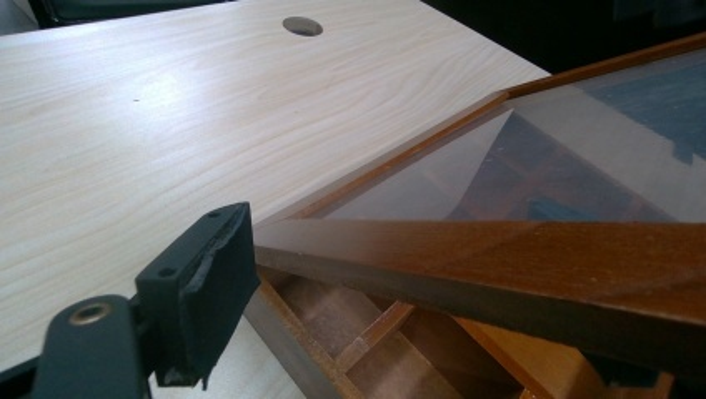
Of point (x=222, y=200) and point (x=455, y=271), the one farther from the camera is point (x=222, y=200).
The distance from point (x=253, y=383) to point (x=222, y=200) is 12.2 cm.
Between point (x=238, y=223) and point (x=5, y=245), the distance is 20.6 cm.
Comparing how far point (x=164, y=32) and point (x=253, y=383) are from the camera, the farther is point (x=164, y=32).
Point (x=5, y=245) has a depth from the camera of 20.1 cm.
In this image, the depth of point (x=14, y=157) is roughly 23.9 cm.
